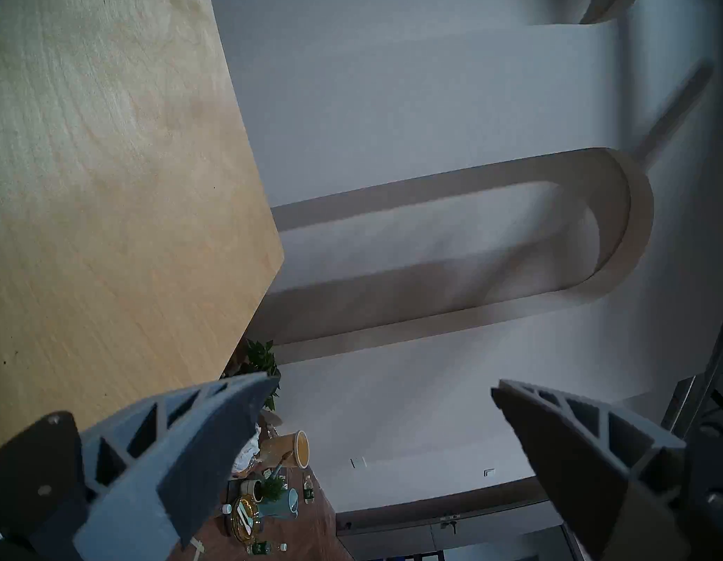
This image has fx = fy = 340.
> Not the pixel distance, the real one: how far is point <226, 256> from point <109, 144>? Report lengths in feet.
around 0.5 feet
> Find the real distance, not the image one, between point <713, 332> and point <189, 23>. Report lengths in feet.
around 9.9 feet
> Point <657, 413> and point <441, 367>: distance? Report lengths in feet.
around 7.2 feet
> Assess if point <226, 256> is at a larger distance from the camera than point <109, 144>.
yes
